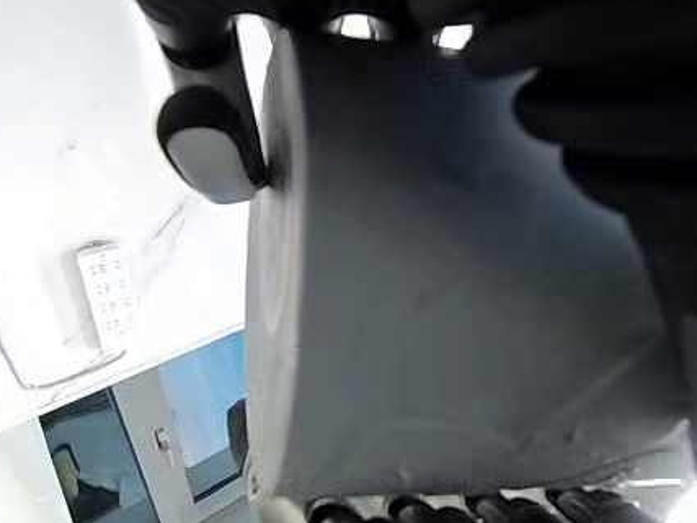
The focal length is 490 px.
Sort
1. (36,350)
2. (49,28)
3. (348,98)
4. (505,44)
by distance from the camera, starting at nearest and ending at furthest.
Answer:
(505,44) < (348,98) < (49,28) < (36,350)

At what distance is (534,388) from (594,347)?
13mm

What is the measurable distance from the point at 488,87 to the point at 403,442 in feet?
0.211

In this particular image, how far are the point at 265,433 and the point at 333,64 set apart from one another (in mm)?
71

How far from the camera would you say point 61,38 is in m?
0.632

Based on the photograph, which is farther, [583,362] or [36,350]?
[36,350]

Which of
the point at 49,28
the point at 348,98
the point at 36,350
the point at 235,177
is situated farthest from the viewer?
the point at 36,350

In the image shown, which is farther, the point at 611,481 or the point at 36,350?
the point at 36,350

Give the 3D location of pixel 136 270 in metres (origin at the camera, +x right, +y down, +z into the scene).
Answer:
(-0.366, 0.013, 0.884)

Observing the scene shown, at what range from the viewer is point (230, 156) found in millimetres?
101

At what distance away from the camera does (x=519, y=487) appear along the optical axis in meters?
0.099

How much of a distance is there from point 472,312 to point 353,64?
1.84 inches

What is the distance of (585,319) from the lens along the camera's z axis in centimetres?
8.3

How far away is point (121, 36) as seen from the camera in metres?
0.668

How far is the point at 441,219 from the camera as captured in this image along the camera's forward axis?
79 millimetres

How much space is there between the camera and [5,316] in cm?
79.0

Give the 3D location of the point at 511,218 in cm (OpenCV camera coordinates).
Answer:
(2.7, -0.7, 8.0)

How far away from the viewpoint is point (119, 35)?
668mm

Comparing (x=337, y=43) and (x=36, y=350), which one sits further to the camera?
(x=36, y=350)

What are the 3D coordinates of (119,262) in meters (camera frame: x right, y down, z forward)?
(-0.380, -0.001, 0.852)

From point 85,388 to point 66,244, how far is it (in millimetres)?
330

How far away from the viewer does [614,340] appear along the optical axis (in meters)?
0.084

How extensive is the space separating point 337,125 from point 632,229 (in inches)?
1.81
